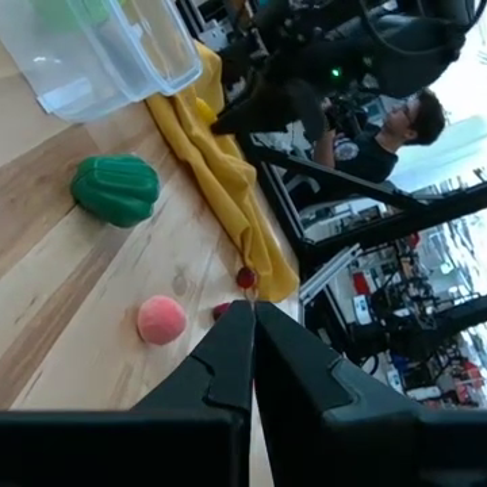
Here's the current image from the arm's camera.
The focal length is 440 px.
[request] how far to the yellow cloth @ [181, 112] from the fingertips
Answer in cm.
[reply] I estimate 40.5cm.
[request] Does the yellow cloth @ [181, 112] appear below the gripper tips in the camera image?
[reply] No.
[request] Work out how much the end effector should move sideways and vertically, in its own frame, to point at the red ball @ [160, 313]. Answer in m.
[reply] It's 0.052m to the left and 0.090m down in the gripper's frame.
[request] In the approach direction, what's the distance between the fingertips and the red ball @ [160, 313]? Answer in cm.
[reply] 17.2cm more.
